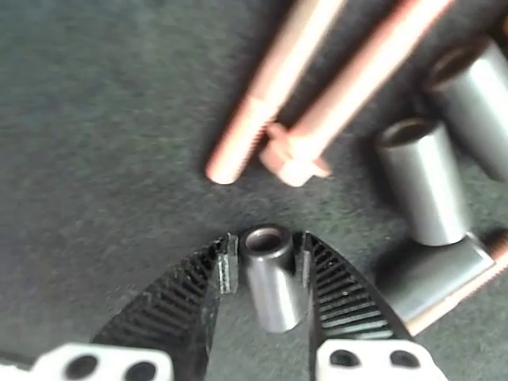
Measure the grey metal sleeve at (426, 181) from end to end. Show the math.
Real size: about 4.1 cm
Endpoints: (404, 121), (449, 244)
Apparent size = sqrt((449 - 404)^2 + (244 - 121)^2) = 131 px
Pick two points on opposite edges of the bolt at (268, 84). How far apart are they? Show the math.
Real size: about 1.1 cm
Endpoints: (255, 76), (288, 96)
Apparent size = sqrt((288 - 255)^2 + (96 - 76)^2) = 39 px
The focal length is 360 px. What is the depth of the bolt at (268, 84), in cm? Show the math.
Depth = focal length * real size / apparent size = 360 * 1.1 / 39 = 10.2 cm
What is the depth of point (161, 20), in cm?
9.9
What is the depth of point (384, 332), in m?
0.083
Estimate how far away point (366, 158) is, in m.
0.117
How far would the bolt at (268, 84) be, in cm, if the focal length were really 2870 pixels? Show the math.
Depth = focal length * real size / apparent size = 2870 * 1.1 / 39 = 80.9 cm
